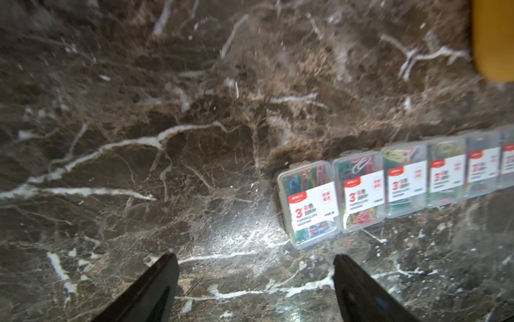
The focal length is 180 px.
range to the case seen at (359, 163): 17.4 centimetres
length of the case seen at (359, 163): 7.3 centimetres
